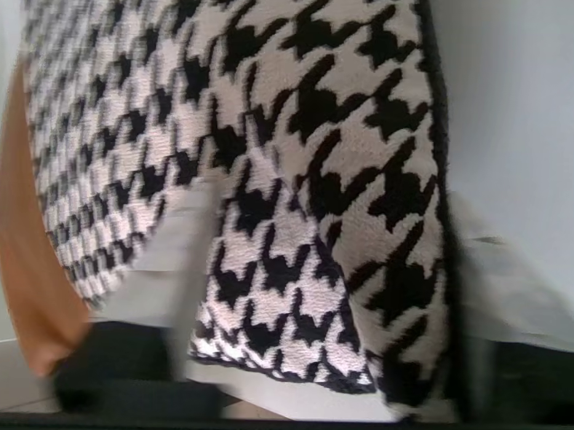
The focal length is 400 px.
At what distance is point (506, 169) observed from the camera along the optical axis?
5.23 inches

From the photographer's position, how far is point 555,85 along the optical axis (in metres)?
0.12

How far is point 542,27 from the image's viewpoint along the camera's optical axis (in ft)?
0.41

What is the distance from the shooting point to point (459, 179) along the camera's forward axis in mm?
147

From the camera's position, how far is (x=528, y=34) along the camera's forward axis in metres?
0.13

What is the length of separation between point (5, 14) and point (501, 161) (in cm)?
55.0

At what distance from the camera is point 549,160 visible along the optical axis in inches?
4.86

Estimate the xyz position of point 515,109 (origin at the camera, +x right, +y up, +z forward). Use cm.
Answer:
(7.5, 3.5, 13.0)

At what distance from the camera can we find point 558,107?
12.1 centimetres

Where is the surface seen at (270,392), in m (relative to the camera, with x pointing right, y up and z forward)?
(-0.009, -0.099, 0.220)

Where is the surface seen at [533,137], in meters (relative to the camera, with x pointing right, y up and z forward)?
(0.079, 0.025, 0.126)

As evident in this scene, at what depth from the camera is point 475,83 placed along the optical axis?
0.14 metres

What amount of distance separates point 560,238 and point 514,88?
1.98 inches

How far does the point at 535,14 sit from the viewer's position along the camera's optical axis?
4.94 inches
